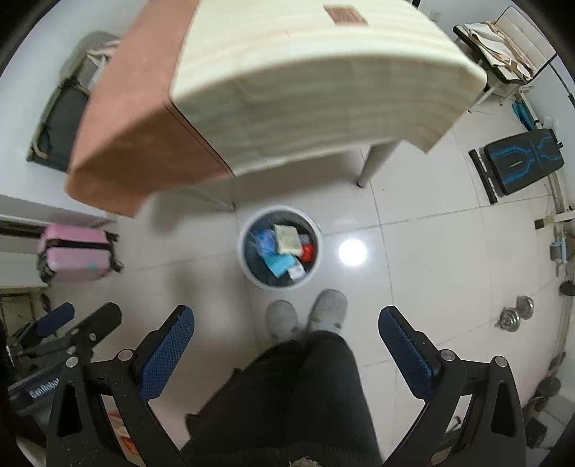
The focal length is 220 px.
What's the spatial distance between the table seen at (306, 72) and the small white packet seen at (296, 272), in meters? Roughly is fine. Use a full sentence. The distance from the table seen at (306, 72) to the small white packet seen at (296, 272) is 0.55 meters.
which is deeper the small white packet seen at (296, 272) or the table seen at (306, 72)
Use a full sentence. Given the small white packet seen at (296, 272) and the table seen at (306, 72), the farther one from the lens is the small white packet.
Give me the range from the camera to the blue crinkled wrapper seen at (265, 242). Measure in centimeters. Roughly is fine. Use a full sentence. The distance between the lens and the blue crinkled wrapper seen at (265, 242) is 73 centimeters.
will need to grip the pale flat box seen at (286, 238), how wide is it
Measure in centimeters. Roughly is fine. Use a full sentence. The physical width of the pale flat box seen at (286, 238) comes out to 8 centimeters.
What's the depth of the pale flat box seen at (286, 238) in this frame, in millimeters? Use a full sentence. From where the picture was taken, the pale flat box seen at (286, 238) is about 695 millimeters away.
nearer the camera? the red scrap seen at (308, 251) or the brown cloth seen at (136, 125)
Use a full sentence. Of the brown cloth seen at (136, 125) and the red scrap seen at (308, 251), the one nearer the lens is the brown cloth.
